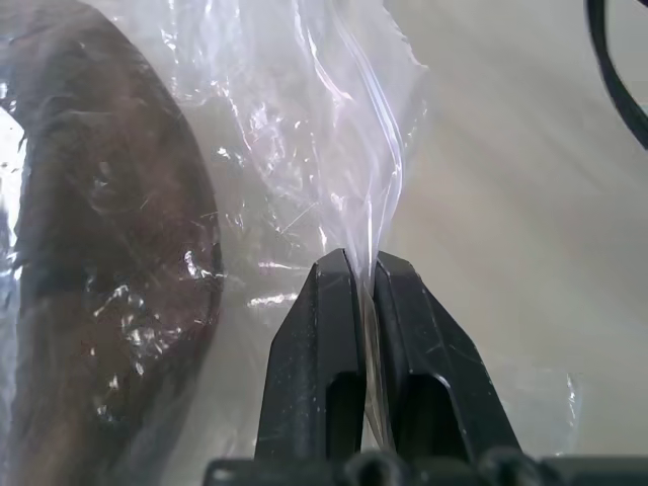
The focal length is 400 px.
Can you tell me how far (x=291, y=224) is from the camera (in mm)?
114

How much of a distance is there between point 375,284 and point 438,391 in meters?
0.026

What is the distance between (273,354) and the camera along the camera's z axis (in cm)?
6.7

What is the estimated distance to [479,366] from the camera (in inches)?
2.54

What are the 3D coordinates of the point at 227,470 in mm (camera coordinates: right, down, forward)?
(-13, 30, 52)

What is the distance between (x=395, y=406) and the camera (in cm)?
6.5

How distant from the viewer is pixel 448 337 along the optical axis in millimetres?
67

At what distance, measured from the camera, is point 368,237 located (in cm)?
9.3

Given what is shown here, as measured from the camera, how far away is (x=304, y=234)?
0.113 meters

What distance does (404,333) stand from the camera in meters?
0.066

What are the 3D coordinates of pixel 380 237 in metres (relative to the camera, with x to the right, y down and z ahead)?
(0.013, -0.002, 0.094)

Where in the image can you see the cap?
(91, 253)

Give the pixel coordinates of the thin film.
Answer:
(315, 122)
